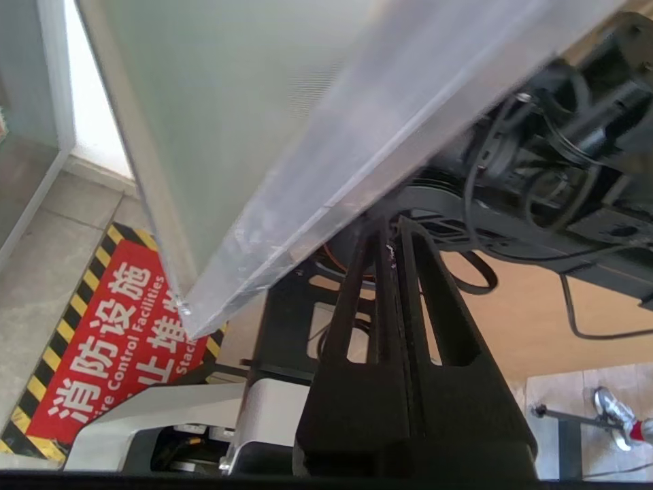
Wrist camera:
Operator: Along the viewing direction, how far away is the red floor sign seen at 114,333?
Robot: 1.171 m
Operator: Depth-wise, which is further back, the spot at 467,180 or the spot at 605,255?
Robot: The spot at 605,255
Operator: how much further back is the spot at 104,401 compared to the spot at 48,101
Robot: 0.182 m
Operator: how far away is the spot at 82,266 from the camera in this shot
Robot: 1.190 m
